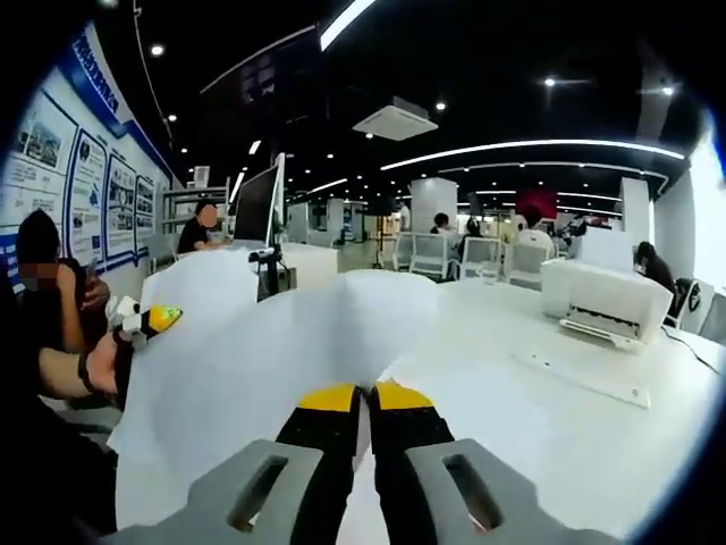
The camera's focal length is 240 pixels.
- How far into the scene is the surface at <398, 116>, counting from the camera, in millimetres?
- 2606 mm.
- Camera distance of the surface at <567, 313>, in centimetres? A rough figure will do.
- 47 cm.
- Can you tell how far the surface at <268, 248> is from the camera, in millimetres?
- 612 mm.
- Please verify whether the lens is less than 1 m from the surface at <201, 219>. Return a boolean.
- False
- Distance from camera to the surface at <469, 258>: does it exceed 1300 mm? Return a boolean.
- True
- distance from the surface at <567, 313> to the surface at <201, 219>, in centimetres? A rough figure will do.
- 272 cm.
